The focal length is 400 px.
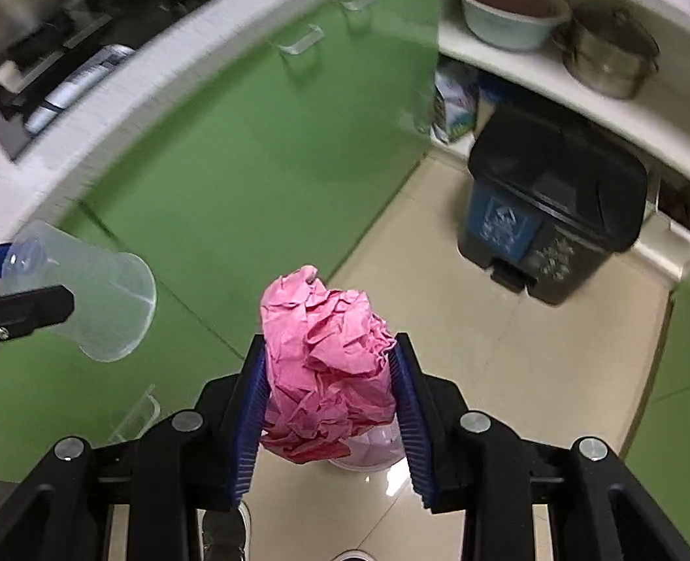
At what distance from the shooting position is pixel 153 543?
0.148 feet

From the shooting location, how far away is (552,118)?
0.81 m

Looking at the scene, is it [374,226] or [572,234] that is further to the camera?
[374,226]

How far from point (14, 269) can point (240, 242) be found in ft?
1.54

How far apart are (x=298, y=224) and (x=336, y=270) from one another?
0.33m

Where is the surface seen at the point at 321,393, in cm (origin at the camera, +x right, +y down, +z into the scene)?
(-0.7, 3.3, 11.5)

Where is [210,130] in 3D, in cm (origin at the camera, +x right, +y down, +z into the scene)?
(-15.7, -17.4, 43.0)

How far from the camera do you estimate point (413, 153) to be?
1101 millimetres

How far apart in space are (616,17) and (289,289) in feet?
3.42

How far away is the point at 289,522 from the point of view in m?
0.81

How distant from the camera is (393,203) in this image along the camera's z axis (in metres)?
1.18

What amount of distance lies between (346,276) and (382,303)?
12.3 cm

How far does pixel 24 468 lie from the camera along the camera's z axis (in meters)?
0.40

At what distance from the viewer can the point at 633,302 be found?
96.4cm

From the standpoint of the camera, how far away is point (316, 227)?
824 millimetres

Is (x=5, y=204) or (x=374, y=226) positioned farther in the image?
(x=374, y=226)

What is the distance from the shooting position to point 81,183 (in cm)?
30.9

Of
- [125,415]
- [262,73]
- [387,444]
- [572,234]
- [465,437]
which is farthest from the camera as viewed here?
[387,444]

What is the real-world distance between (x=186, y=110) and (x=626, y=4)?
42.13 inches

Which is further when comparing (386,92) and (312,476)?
(312,476)

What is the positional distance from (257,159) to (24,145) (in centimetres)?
31.8

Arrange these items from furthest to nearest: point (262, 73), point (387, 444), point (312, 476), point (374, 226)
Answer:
point (374, 226)
point (312, 476)
point (387, 444)
point (262, 73)

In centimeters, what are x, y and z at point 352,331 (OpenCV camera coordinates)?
(0.2, 1.5, 11.7)
